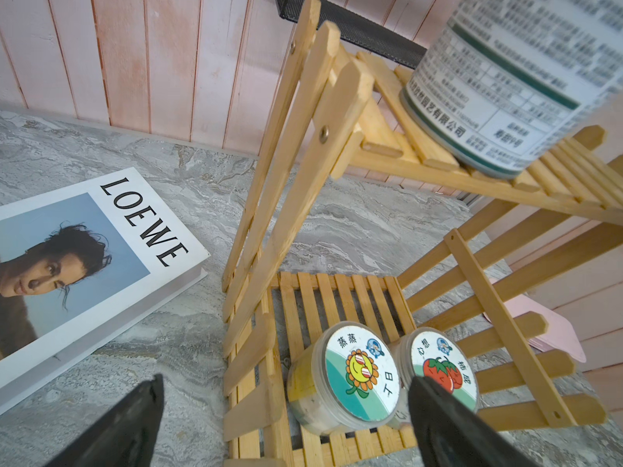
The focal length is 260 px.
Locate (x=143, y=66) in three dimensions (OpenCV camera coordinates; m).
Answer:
(-0.268, -0.249, 0.395)

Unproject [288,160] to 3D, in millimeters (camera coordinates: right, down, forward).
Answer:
(-14, -38, 146)

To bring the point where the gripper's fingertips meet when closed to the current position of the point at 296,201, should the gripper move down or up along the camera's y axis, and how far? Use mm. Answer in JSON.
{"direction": "up", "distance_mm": 67}

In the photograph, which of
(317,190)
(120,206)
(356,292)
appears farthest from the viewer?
(356,292)

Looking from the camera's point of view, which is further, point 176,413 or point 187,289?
point 187,289

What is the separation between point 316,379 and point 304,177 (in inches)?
6.77

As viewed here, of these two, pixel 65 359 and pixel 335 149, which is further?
pixel 65 359

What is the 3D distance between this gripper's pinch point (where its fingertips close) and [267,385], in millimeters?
69

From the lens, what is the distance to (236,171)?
0.47 meters

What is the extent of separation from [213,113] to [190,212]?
0.653ft

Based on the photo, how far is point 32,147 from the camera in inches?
13.28

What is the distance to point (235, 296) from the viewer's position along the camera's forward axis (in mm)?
271

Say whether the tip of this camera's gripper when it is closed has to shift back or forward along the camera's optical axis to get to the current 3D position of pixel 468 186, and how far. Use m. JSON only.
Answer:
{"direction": "forward", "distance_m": 0.043}

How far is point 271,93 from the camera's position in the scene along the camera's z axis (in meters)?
0.47

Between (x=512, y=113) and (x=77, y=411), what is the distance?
1.184 ft

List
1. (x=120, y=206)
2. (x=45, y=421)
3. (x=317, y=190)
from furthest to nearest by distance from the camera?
(x=120, y=206), (x=45, y=421), (x=317, y=190)

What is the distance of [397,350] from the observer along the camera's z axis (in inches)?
10.89

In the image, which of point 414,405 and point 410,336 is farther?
point 410,336

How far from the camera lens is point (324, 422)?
233mm

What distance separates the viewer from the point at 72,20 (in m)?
0.34

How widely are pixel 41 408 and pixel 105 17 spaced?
0.45m

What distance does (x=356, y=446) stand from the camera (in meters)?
0.28

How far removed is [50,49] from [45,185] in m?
0.20

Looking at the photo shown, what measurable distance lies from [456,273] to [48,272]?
45.7 cm

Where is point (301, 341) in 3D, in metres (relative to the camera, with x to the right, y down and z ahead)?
(-0.014, 0.122, 0.316)

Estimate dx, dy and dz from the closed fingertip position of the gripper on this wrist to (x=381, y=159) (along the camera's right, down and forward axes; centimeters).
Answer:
(3.7, -8.0, 1.7)

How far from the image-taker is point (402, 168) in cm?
11.7
